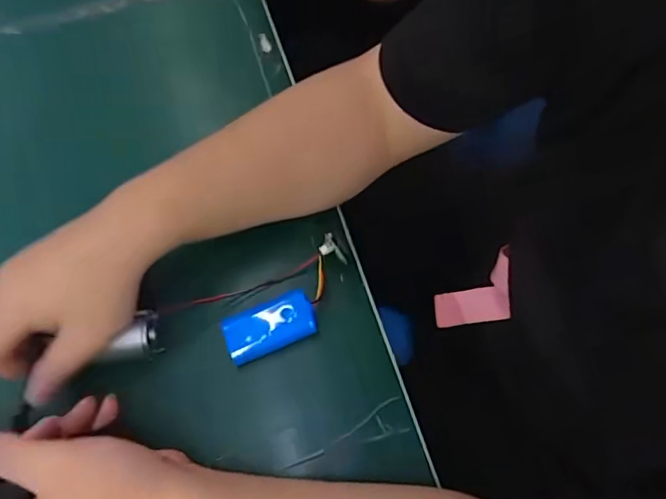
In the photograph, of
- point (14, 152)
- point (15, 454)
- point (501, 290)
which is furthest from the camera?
point (14, 152)

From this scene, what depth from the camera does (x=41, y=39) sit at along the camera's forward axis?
52.4cm

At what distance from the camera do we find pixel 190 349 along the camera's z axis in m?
0.395

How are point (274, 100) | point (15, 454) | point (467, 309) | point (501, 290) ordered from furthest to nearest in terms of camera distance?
point (467, 309) > point (501, 290) > point (274, 100) > point (15, 454)

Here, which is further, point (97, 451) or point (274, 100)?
point (274, 100)

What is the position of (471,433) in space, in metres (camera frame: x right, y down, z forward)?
(0.124, 0.165, 0.474)

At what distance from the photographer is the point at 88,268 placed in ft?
1.119

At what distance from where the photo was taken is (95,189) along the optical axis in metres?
0.630

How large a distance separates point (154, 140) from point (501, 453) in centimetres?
50.4

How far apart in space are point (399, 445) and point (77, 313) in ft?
0.774

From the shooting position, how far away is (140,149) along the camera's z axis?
633 mm

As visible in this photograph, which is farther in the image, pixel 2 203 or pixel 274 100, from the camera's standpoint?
pixel 2 203

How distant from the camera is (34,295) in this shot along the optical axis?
328 mm

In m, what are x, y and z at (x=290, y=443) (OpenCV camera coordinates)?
(-0.030, 0.137, 0.376)

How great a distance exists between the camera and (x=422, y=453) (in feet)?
1.231

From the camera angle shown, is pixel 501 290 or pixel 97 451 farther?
pixel 501 290

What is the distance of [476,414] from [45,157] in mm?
530

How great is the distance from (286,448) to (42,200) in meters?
0.425

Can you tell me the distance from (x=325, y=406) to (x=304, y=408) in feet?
0.050

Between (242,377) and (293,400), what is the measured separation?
0.042 metres

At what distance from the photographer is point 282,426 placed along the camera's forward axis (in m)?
0.382

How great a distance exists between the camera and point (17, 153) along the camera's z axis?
0.579 m

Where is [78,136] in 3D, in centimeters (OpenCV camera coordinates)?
(-28.6, -12.7, 59.7)
